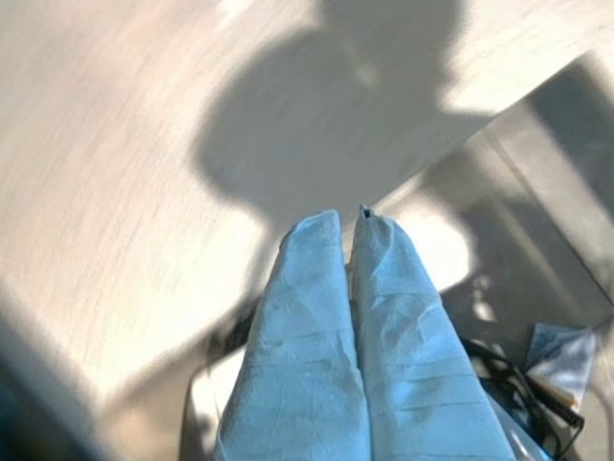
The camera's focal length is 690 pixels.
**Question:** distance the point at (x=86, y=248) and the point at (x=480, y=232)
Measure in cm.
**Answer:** About 22.1 cm apart.

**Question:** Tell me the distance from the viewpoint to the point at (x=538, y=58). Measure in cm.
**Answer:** I'd estimate 34.9 cm.

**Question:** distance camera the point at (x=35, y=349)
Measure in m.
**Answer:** Its depth is about 0.408 m.

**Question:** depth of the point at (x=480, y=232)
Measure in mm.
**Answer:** 363 mm.

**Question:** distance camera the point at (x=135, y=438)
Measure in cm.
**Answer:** Roughly 40.8 cm from the viewpoint.

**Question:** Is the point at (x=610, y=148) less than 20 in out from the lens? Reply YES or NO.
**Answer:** YES

